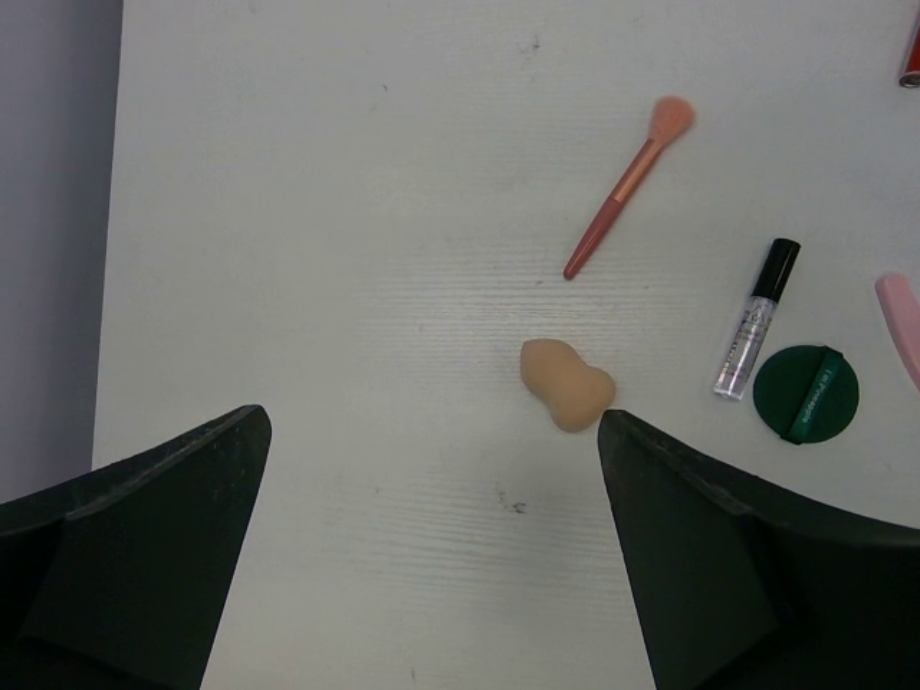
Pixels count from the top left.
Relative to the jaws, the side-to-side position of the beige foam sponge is 7 centimetres to the right.
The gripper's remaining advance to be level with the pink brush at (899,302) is 12 centimetres.
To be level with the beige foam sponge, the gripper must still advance 9 centimetres.
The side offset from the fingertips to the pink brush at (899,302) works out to 24 centimetres to the right.
